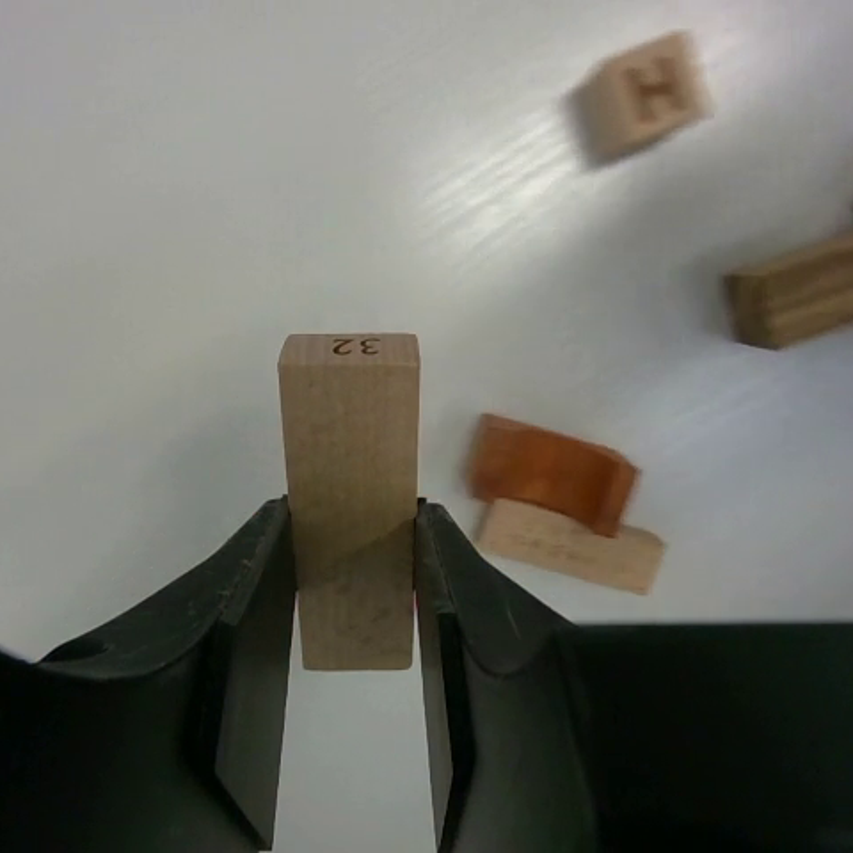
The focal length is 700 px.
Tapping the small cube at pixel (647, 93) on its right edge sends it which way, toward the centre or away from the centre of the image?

Toward the centre

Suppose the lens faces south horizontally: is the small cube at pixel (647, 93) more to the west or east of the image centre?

West

